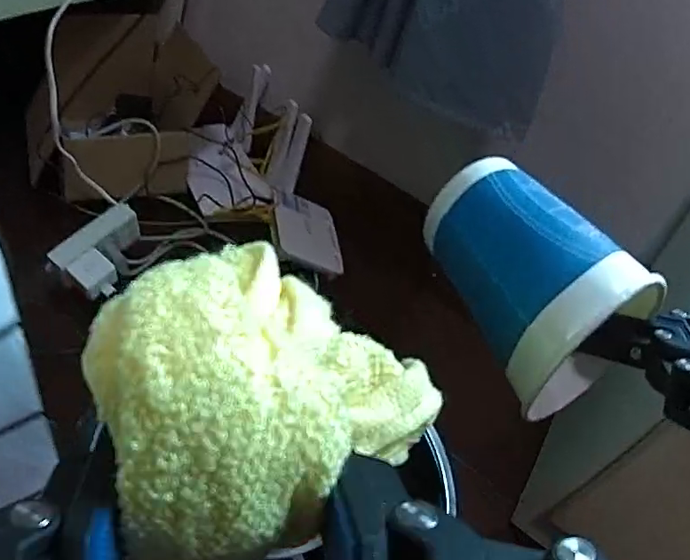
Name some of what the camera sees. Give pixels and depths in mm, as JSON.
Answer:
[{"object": "black bin", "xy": [432, 469], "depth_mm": 352}]

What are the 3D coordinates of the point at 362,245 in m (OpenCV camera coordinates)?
(0.030, -0.056, 0.896)

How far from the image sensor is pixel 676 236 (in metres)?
0.691

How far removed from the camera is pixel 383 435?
0.110 meters

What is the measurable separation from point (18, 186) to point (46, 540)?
816mm

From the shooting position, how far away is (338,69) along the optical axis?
85.8cm

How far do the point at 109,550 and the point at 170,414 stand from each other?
25 mm

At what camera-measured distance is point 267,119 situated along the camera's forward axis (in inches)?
37.61

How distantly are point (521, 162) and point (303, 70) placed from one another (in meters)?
0.398

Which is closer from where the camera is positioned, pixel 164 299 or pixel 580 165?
pixel 164 299

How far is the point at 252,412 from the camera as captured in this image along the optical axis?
8.9 cm

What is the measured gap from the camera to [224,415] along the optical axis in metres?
0.088

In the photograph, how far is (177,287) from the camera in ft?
0.339

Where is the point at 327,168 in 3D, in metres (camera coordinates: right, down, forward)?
(-0.028, -0.195, 0.943)

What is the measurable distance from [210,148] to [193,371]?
0.852 meters

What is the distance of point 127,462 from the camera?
3.21 inches

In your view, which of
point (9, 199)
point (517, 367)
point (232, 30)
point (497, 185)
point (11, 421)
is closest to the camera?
point (11, 421)

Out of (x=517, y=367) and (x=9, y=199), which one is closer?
(x=517, y=367)
